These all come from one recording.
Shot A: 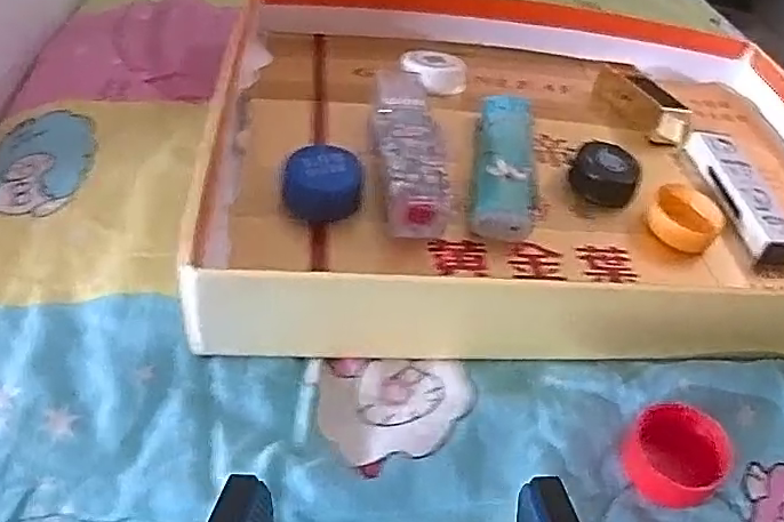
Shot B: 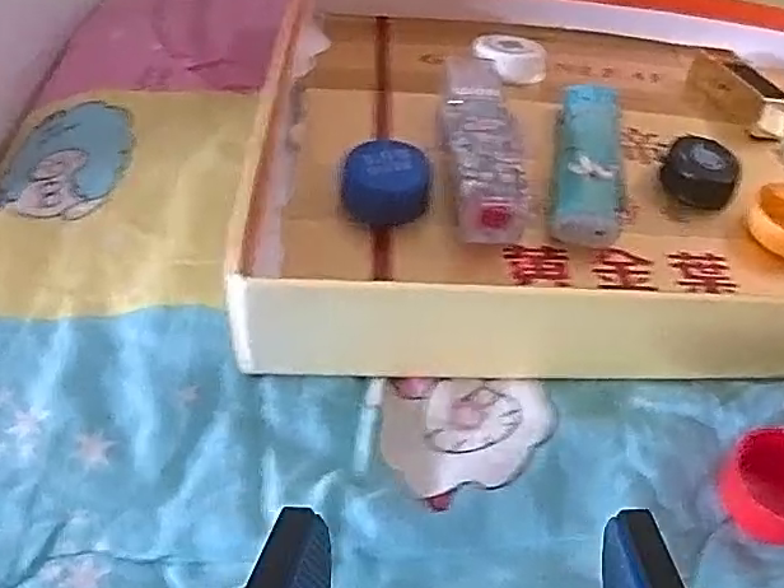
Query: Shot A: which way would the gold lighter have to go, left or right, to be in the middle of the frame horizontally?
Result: left
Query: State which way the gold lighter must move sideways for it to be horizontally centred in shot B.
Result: left
